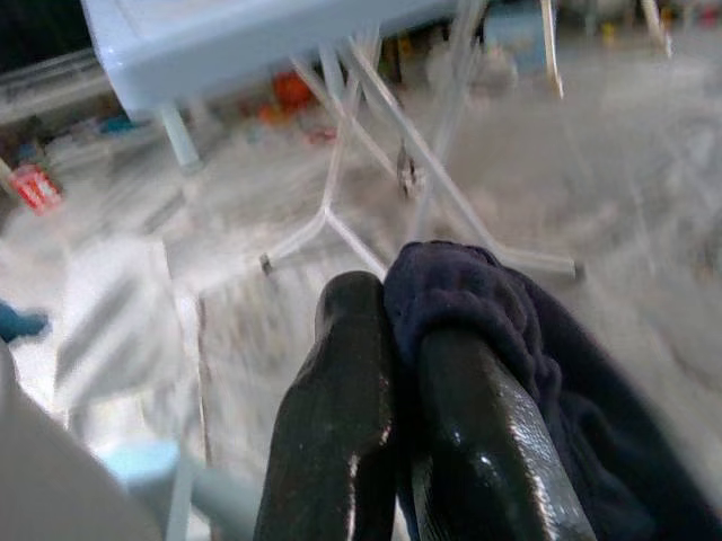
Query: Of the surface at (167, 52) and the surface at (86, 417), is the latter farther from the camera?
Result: yes
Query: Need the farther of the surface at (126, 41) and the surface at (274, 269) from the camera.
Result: the surface at (274, 269)
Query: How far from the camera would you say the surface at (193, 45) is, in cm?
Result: 32.5 centimetres
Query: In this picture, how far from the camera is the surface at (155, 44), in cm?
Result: 31.4 centimetres
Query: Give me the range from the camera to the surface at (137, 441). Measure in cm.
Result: 95.9 centimetres
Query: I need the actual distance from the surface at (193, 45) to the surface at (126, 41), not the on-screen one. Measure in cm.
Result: 4.2 centimetres
